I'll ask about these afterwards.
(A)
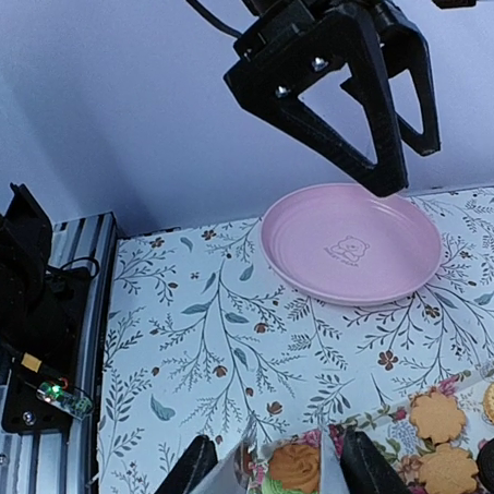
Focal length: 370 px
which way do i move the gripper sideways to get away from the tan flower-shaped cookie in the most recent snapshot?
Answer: left
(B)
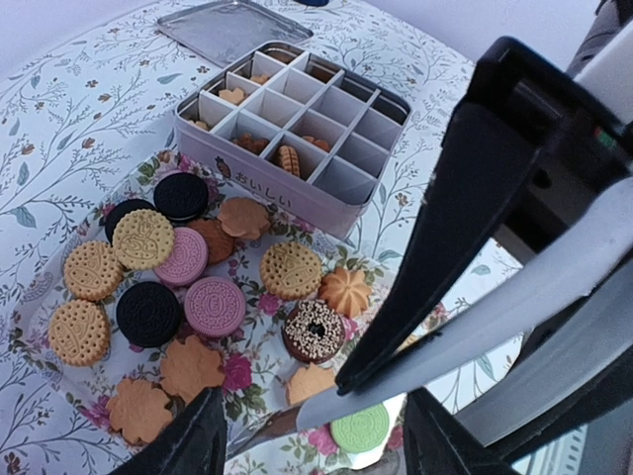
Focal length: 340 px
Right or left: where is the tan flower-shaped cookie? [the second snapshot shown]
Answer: left
